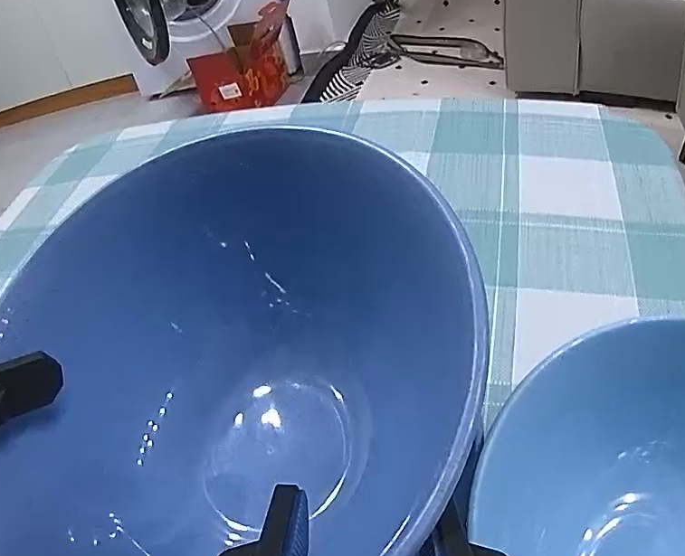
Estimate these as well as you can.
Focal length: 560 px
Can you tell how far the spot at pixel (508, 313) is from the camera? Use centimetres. 32.1 cm
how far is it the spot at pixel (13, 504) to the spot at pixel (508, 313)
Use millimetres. 275 mm
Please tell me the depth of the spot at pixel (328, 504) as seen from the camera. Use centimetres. 16.9 cm
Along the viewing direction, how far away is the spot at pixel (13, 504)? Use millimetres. 144 mm
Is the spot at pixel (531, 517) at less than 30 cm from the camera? yes
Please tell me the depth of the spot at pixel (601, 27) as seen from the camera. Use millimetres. 1148 mm
